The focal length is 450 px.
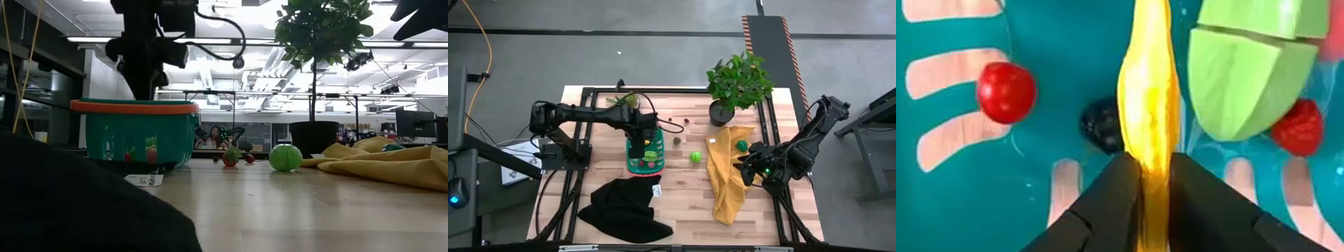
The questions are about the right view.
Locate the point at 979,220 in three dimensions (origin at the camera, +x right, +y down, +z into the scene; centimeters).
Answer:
(-5.5, 3.7, 18.1)

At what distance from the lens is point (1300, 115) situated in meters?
0.186

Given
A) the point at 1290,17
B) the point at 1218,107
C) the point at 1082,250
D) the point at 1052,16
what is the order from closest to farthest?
the point at 1082,250, the point at 1290,17, the point at 1218,107, the point at 1052,16

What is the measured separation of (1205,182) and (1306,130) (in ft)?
0.385

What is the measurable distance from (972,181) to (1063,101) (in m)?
0.051

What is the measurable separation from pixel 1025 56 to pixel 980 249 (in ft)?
0.265

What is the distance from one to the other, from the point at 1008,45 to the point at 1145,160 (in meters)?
0.114

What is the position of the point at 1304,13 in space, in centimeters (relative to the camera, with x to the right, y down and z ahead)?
(6.2, -3.8, 15.1)

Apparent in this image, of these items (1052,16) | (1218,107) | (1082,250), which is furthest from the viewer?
(1052,16)

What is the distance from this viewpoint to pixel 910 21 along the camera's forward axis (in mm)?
149

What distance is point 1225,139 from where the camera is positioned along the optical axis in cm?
17.3

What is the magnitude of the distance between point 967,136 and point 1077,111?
0.048 m

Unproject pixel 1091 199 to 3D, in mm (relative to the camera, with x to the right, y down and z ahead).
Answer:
(-5, 13, 80)

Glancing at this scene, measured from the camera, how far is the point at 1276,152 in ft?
0.682

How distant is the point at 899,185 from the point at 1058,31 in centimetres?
8.8

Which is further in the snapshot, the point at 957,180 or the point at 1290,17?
the point at 957,180

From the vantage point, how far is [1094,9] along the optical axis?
0.626 ft

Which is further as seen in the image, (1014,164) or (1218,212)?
(1014,164)

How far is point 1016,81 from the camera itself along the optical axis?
18.2 cm

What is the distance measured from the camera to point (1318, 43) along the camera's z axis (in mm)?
170

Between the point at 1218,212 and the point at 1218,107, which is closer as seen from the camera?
the point at 1218,212

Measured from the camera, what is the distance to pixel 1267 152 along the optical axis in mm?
208

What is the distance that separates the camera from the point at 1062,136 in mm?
206
